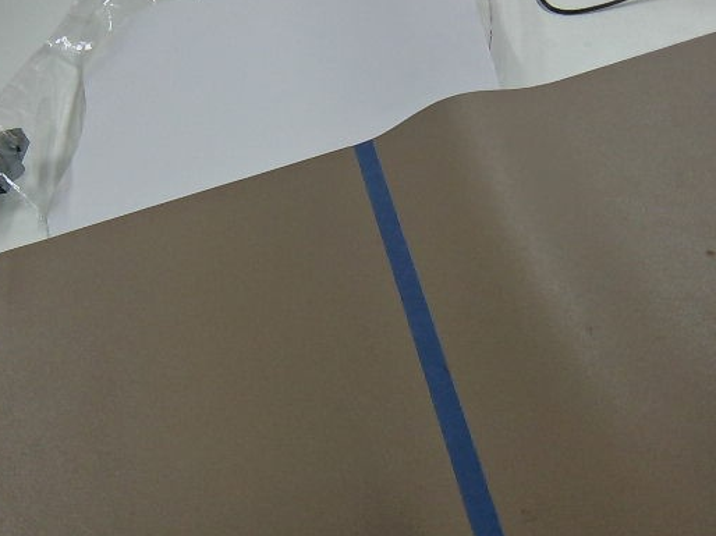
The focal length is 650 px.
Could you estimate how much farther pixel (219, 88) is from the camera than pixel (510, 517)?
30 cm
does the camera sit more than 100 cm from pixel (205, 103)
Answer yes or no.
No
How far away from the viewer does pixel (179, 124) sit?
51 cm
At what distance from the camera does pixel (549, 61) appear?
49 cm
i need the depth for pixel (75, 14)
61 cm
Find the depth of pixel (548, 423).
24 cm
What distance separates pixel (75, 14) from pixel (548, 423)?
58 cm
